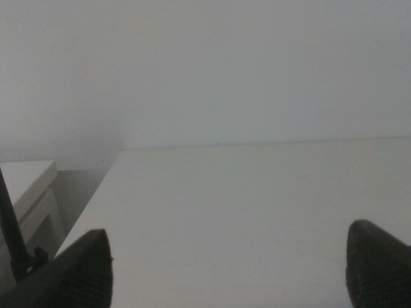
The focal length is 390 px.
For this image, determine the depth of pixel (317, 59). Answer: 567 millimetres
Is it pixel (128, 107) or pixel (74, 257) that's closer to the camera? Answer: pixel (74, 257)
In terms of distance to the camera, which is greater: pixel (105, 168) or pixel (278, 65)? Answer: pixel (105, 168)
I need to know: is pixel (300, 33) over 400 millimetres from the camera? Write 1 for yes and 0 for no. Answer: 1
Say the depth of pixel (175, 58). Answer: 588 millimetres
